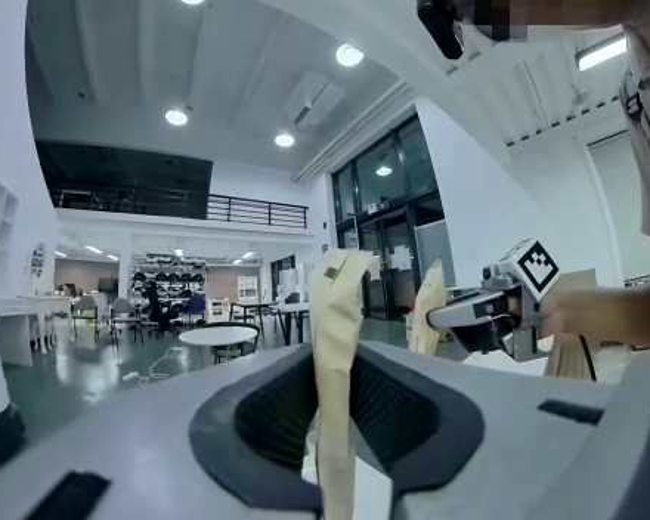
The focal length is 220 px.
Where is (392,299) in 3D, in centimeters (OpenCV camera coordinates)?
(156.3, 93.2, 511.7)

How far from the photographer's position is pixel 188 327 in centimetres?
503.3

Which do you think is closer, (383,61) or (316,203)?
(383,61)

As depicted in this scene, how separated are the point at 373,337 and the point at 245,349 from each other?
2.466 m

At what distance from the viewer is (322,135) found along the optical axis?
21.035 feet

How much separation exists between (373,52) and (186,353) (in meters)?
4.046

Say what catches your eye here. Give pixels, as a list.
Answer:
- beige paper-wrapped toothbrush (336, 359)

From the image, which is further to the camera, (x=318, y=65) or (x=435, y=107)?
(x=318, y=65)

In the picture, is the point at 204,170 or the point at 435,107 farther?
the point at 204,170

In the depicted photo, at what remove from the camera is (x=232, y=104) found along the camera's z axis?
5.062 meters

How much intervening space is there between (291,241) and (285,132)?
3517mm

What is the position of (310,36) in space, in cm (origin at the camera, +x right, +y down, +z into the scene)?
(-29.7, -464.4, 331.8)

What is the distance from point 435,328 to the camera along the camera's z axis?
30.0cm

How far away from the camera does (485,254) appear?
10.016 ft

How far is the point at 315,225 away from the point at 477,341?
712.7 cm

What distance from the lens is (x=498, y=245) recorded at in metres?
2.879

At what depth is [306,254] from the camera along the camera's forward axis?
7742mm

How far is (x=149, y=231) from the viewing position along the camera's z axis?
4.835 meters
